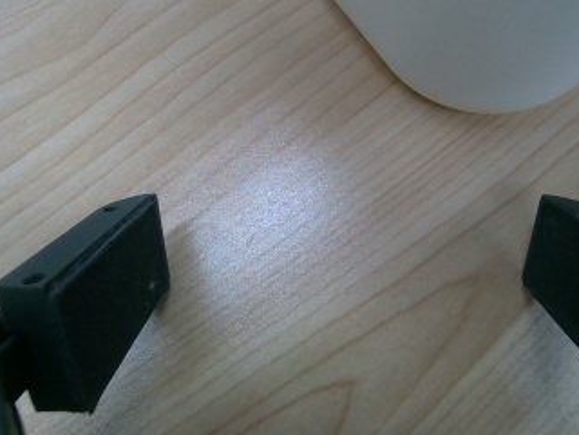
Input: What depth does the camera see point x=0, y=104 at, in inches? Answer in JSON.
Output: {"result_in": 4.7}
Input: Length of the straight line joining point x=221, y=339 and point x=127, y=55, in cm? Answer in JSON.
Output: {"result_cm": 8.9}
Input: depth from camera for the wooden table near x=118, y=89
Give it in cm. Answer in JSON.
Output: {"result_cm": 12.0}
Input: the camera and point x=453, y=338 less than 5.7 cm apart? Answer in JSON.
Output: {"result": false}
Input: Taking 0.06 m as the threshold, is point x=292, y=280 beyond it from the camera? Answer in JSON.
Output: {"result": true}
